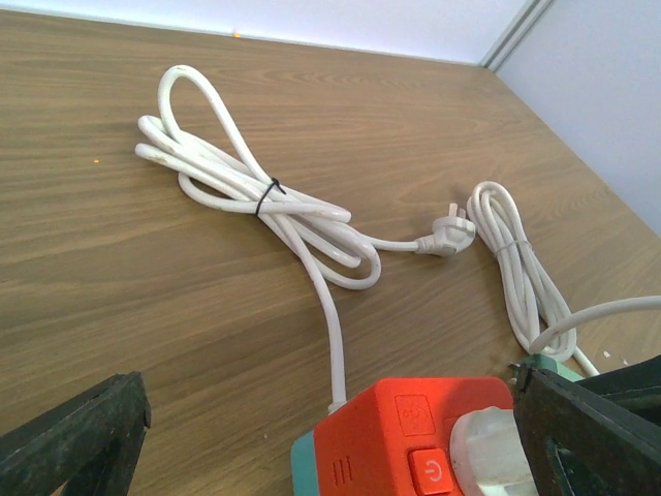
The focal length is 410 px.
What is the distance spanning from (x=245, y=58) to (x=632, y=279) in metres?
0.493

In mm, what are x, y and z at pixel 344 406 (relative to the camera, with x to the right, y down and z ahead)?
(6, 57, 149)

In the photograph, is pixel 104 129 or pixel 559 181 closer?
pixel 104 129

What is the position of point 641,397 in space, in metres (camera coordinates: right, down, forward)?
(0.086, 0.040, 0.110)

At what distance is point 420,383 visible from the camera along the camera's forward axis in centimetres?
13.7

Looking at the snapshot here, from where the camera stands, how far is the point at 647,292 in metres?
0.464

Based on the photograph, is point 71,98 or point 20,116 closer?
point 20,116

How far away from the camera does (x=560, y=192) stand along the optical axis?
1.721ft

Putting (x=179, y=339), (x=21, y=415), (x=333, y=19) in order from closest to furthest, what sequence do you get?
(x=21, y=415), (x=179, y=339), (x=333, y=19)

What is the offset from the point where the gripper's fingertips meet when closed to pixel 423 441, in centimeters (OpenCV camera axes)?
(2.9, 2.5, 3.0)

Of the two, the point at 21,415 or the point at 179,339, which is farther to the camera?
the point at 179,339

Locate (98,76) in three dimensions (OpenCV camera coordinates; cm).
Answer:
(-16.4, -12.4, 28.5)

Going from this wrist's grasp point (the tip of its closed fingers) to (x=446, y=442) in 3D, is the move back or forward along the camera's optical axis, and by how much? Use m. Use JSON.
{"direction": "forward", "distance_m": 0.033}

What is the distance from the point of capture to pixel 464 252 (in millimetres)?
353

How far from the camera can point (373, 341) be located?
25.5 centimetres

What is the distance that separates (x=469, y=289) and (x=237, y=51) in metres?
0.304

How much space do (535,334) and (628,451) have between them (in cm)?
27.3

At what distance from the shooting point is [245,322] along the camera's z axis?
8.84 inches

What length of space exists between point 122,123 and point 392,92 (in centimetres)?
31.7

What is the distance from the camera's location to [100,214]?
8.82 inches

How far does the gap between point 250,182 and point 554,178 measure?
0.462 meters

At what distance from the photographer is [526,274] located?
13.29 inches

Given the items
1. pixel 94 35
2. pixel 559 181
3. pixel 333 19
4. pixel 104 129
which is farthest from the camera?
pixel 559 181

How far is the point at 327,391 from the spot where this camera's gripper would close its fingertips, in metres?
0.134

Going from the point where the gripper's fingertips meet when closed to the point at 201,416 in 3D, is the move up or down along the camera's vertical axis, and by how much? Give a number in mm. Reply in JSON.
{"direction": "down", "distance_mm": 42}

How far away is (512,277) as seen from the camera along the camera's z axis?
333 millimetres

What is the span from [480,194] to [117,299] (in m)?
0.322
